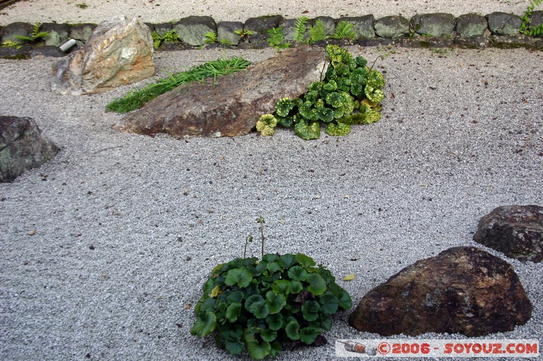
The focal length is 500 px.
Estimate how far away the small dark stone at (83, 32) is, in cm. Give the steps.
Opposite edges: (70, 26), (96, 26)
Real size ≈ 37.1 cm
Apparent size = 96 − 70 = 26 px
Distance = focal length × real size ÷ apparent size = 500 × 37.1 ÷ 26 = 713.5 cm
